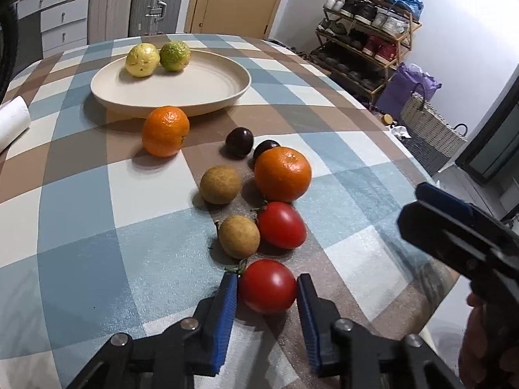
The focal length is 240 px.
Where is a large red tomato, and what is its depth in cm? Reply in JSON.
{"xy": [267, 286], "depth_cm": 11.1}
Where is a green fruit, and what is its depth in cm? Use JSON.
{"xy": [176, 51], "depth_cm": 23.5}
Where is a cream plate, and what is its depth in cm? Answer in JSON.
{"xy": [212, 82], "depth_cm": 26.9}
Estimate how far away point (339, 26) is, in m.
1.245
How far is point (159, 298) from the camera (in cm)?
11.8
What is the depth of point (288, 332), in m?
0.128
